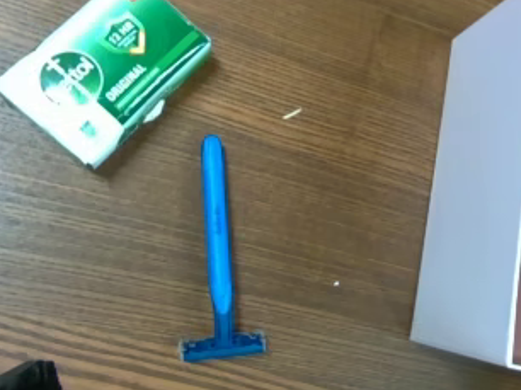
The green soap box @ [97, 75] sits 25.8 centimeters from the camera.
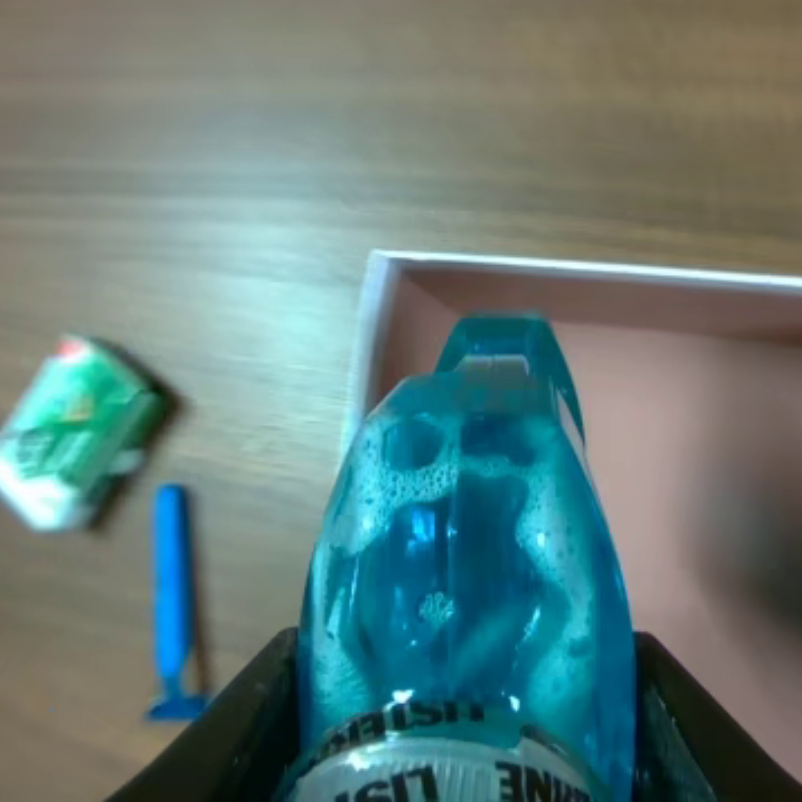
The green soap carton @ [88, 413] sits 35.5 centimeters from the camera.
